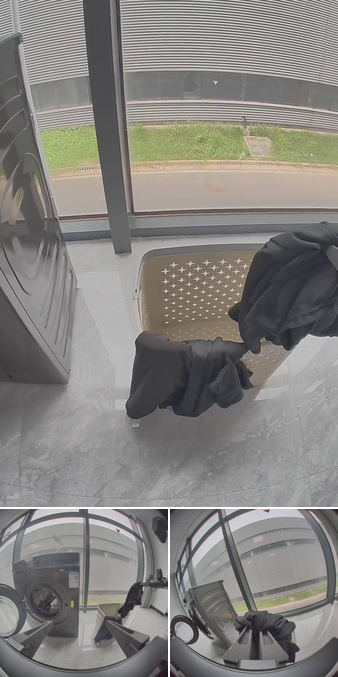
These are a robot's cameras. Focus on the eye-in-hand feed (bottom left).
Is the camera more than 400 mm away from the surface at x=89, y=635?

yes

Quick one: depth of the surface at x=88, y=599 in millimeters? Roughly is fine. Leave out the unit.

1185

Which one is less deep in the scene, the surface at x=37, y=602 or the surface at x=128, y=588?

surface at x=37, y=602

